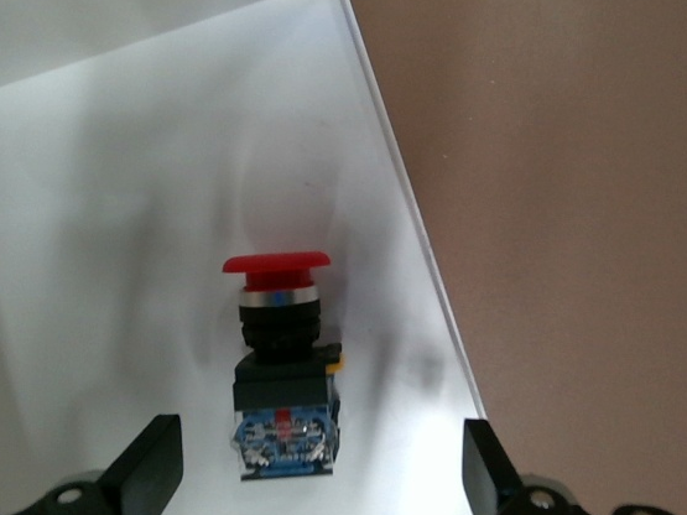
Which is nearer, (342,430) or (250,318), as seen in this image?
(250,318)

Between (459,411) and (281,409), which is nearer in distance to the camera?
(281,409)

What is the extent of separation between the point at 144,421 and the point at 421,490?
117 millimetres

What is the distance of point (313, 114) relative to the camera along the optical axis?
0.198 meters

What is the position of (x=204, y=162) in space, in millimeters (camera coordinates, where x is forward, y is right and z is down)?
(201, -58, -39)

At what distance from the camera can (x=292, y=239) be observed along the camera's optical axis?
7.76 inches

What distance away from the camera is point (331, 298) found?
195 mm

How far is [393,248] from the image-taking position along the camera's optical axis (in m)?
0.194

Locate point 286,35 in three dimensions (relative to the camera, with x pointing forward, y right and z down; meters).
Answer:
(0.199, -0.024, -0.093)

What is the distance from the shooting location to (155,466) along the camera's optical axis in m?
0.132

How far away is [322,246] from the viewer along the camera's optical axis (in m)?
0.196

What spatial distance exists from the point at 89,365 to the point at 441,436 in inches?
5.80

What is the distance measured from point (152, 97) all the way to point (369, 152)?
0.310ft

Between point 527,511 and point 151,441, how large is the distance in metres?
0.097

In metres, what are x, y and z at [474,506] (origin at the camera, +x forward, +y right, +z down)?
(0.131, 0.036, 0.069)

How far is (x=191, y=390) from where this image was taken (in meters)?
0.198

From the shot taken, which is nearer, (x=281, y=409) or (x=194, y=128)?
(x=281, y=409)

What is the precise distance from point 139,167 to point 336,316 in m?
0.103

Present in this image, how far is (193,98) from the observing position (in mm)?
201

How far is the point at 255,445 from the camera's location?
6.66 inches

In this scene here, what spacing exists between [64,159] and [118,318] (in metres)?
0.071
